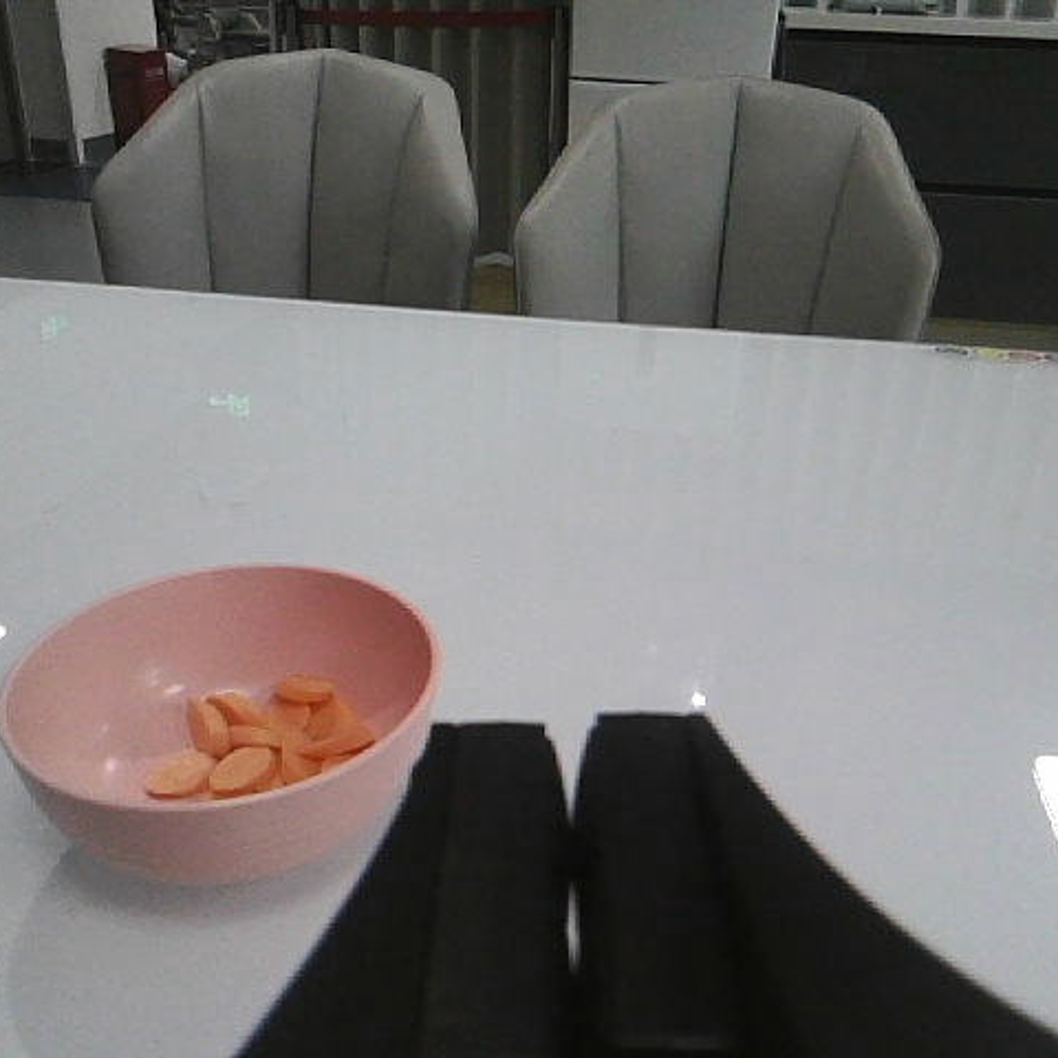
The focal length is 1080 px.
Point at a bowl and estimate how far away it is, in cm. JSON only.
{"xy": [93, 699], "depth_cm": 37.3}
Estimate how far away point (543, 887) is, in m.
0.090
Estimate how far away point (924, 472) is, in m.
0.649
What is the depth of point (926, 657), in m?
0.470
